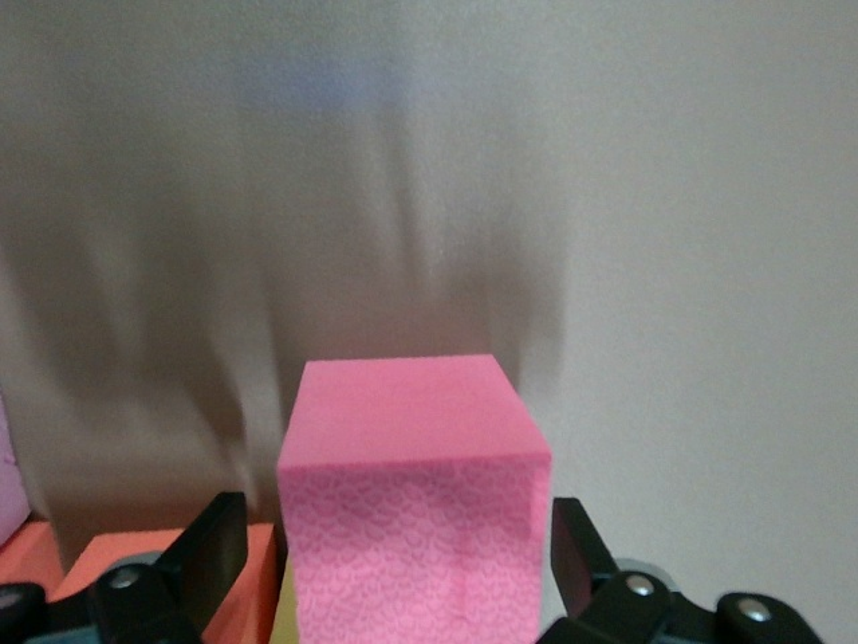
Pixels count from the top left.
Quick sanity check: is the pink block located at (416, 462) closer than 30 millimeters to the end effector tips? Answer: No
